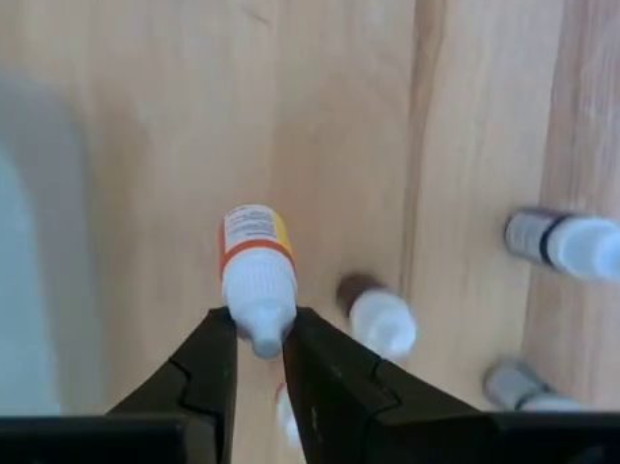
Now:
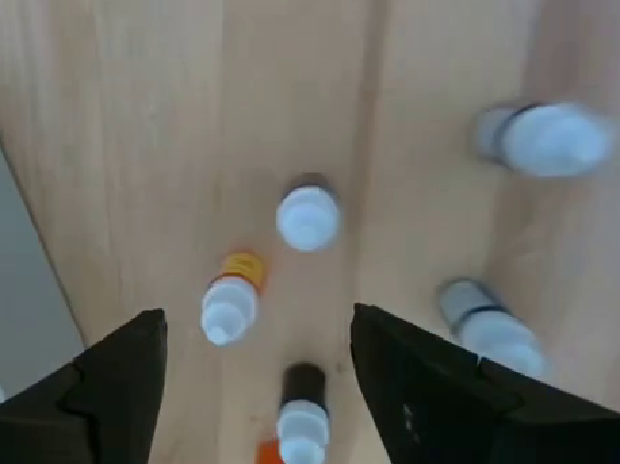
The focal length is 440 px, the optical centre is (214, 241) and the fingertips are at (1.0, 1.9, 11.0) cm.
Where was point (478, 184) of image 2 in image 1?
[512, 277]
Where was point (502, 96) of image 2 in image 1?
[525, 203]
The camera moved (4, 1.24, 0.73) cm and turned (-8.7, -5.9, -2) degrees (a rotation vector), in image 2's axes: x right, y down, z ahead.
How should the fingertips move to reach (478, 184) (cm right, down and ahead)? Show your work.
Match in image 1: (512, 277)
Lens distortion: small
Corrected for the turn = (512, 277) rotated by (8.7, 5.9, 2) degrees = (582, 222)
Disparity in x = 582 - 478 = 104 px
Pixels from centre = 582 - 214 = 368 px
Depth = (focal length · move right - pixels from centre · move ahead) / disparity = (440 · 4 - 368 · 0.73) / 104 = (1760 - 268.64) / 104 = 1491.36 / 104 = 14.3 cm
Right of the camera = (x - centre x) · depth / focal length = (478 - 214) · 14.3 / 440 = 8.6 cm
Down from the camera = (y - centre y) · depth / focal length = (184 - 241) · 14.3 / 440 = -1.9 cm
From the fingertips = (right, down, depth) - fingertips = (8.6, -1.9, 14.3) - (1.0, 1.9, 11.0) = (7.6, -3.8, 3.3) cm
If I closed now, would that point be between the fingertips? no
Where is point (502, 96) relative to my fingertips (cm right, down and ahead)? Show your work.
Match in image 1: (525, 203)
Lens distortion: small
Corrected for the turn = (525, 203) rotated by (8.7, 5.9, 2) degrees = (610, 141)
Disparity in x = 610 - 502 = 108 px
Pixels from centre = 610 - 214 = 396 px
Depth = (focal length · move right - pixels from centre · move ahead) / disparity = (440 · 4 - 396 · 0.73) / 108 = (1760 - 289.08) / 108 = 1470.92 / 108 = 13.6 cm
Right of the camera = (x - centre x) · depth / focal length = (502 - 214) · 13.6 / 440 = 8.9 cm
Down from the camera = (y - centre y) · depth / focal length = (96 - 241) · 13.6 / 440 = -4.5 cm
From the fingertips = (right, down, depth) - fingertips = (8.9, -4.5, 13.6) - (1.0, 1.9, 11.0) = (7.9, -6.4, 2.6) cm
If I closed now, would that point be between the fingertips? no
